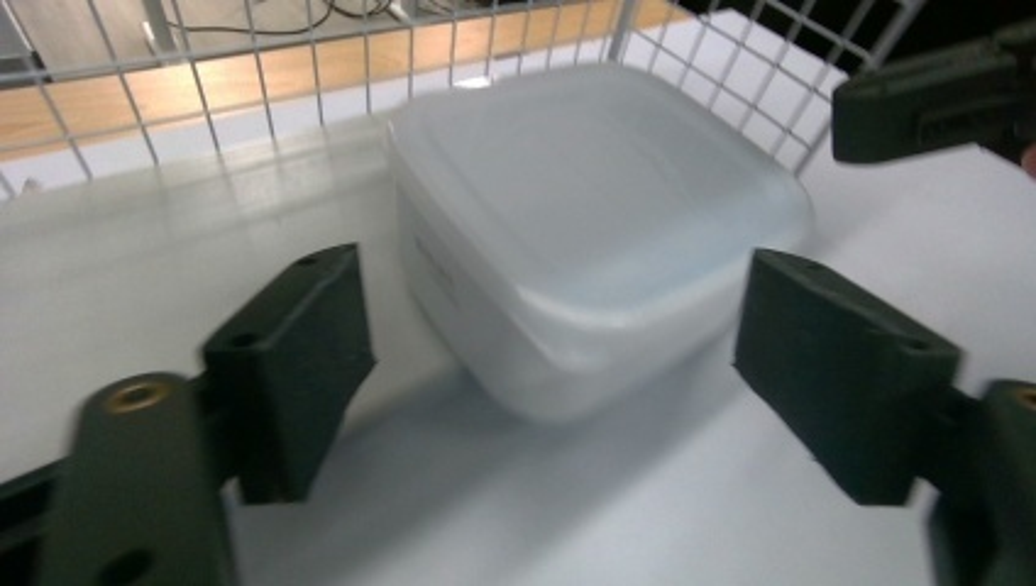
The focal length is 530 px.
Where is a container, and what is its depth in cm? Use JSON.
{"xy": [570, 306], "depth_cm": 13.5}
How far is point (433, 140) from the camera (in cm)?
17.2
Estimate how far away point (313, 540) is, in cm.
16.0
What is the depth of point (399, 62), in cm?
37.2
